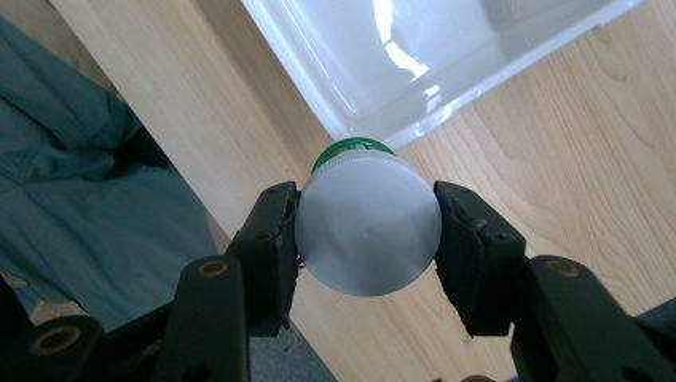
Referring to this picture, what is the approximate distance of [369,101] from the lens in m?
0.277

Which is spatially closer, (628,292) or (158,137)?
(158,137)

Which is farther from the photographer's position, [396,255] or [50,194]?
[50,194]

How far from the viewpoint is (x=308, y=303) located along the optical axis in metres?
0.325

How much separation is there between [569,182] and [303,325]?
272 mm

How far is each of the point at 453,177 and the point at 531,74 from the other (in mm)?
102

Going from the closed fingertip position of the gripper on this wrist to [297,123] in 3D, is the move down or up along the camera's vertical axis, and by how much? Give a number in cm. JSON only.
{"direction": "up", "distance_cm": 6.2}

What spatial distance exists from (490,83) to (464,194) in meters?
0.088

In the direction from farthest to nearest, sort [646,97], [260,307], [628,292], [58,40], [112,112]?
[112,112], [58,40], [628,292], [646,97], [260,307]

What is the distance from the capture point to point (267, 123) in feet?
0.933

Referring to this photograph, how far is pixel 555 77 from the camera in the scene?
276mm

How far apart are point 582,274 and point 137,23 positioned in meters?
0.318

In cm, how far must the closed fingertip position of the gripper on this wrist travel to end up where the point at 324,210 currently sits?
2.6

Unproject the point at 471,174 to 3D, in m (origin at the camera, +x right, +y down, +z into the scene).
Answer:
(0.114, -0.014, 0.296)

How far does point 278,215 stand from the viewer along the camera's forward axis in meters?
0.083

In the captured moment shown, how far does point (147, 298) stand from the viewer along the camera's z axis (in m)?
0.397

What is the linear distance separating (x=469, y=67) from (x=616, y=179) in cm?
16.6

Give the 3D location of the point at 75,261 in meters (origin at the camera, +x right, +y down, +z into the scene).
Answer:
(-0.298, 0.081, 0.391)

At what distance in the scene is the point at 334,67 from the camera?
27.1cm

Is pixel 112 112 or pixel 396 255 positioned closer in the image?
pixel 396 255

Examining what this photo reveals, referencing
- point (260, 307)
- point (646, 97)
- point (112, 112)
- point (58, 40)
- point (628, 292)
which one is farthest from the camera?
point (112, 112)

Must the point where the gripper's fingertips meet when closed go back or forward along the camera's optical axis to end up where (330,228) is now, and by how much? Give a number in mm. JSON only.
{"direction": "back", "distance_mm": 22}

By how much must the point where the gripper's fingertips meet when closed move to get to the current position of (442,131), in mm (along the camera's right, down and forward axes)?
(78, -56, 174)

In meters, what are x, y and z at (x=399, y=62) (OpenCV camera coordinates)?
(0.048, -0.100, 0.270)

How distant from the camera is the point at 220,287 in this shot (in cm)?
6.3

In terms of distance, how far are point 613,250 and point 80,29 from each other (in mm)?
487

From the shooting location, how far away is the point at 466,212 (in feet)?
0.272
